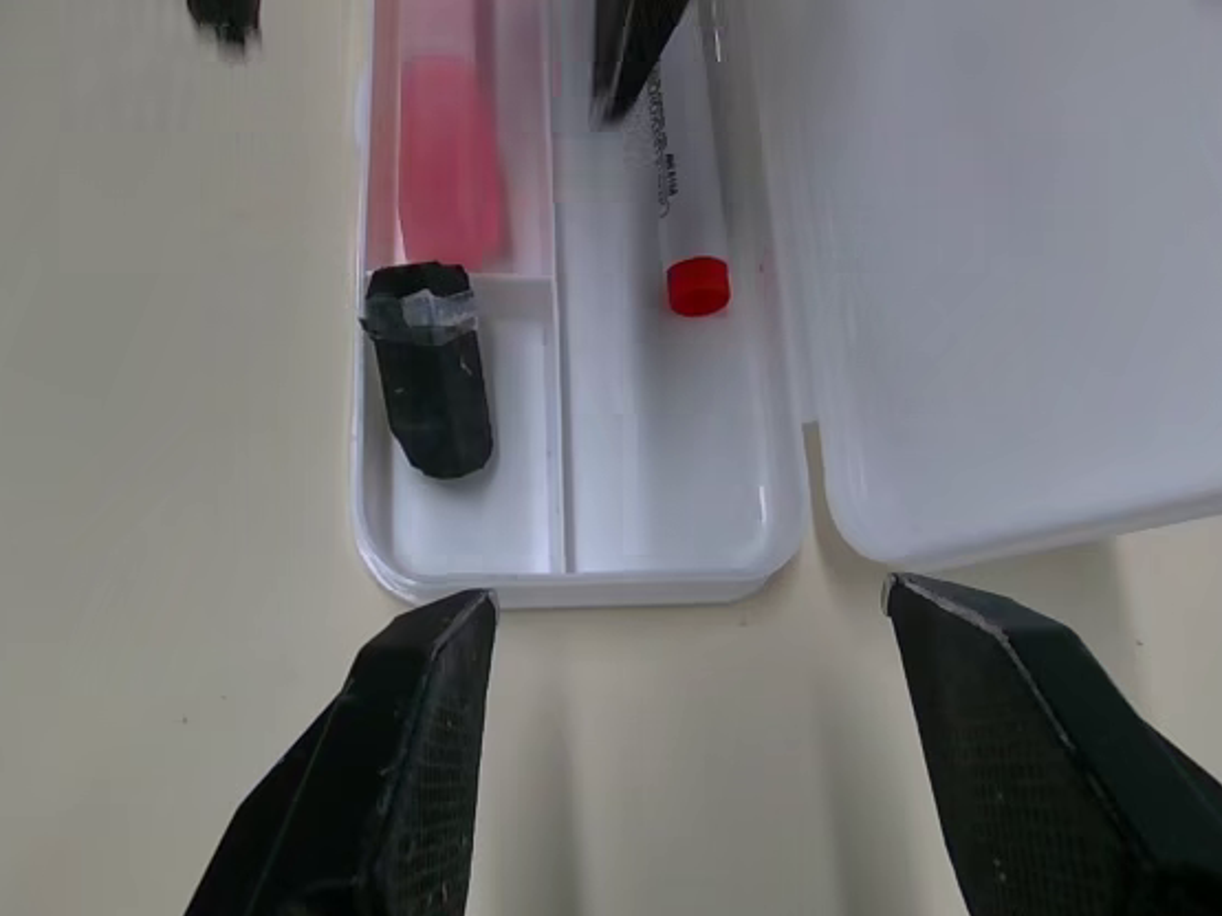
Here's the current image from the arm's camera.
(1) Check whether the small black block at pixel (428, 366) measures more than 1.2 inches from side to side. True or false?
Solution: False
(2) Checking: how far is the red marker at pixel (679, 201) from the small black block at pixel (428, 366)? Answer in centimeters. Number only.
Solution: 6.9
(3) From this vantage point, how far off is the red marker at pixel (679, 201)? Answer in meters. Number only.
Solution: 0.186
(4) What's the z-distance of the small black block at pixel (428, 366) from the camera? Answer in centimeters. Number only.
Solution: 15.6
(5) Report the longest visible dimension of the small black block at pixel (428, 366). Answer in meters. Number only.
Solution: 0.039
